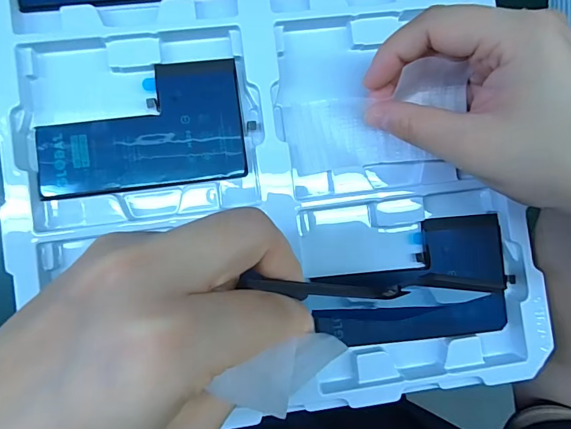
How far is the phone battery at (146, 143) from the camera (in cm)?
21.5
